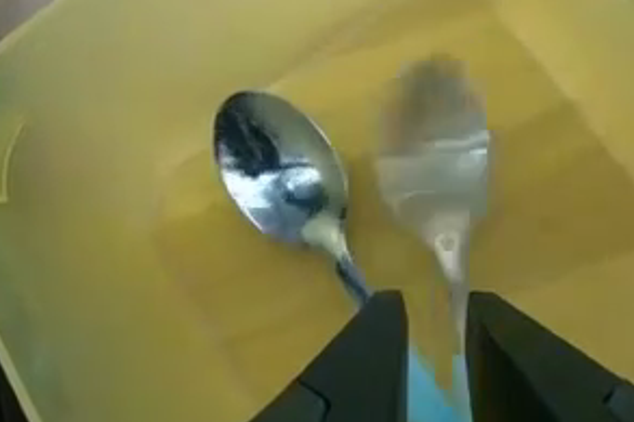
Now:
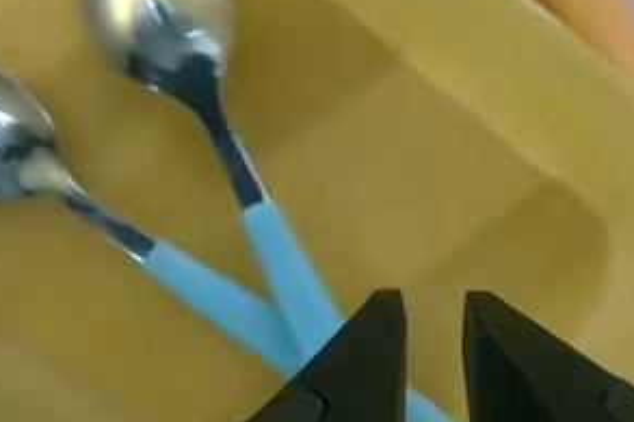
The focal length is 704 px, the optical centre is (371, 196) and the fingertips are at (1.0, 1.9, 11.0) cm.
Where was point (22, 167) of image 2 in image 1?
[309, 221]
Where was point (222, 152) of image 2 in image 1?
[450, 281]
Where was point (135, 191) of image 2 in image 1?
[391, 282]
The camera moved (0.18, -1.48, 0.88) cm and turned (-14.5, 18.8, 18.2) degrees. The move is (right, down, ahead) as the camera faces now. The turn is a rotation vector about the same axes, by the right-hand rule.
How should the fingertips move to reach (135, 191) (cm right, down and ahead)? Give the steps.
Match in image 1: (391, 282)
Lens distortion: small
Without the rotation = (391, 282) rotated by (14.5, -18.8, -18.2) degrees = (155, 131)
Shift in y = 131 - 191 = -60 px
Pixels from centre = 131 - 196 = -65 px
Depth = (focal length * move down - pixels from centre * move ahead) / shift = (704 * (-1.48) - (-65) * 0.88) / (-60) = (-1041.92 - (-57.2)) / (-60) = -984.72 / (-60) = 16.4 cm
Right of the camera = (x - centre x) * depth / focal length = (135 - 371) * 16.4 / 704 = -5.5 cm
Down from the camera = (y - centre y) * depth / focal length = (191 - 196) * 16.4 / 704 = -0.1 cm
Offset = (right, down, depth) - fingertips = (-5.5, -0.1, 16.4) - (1.0, 1.9, 11.0) = (-6.5, -2.0, 5.4) cm
Is that point where the fingertips would close? no
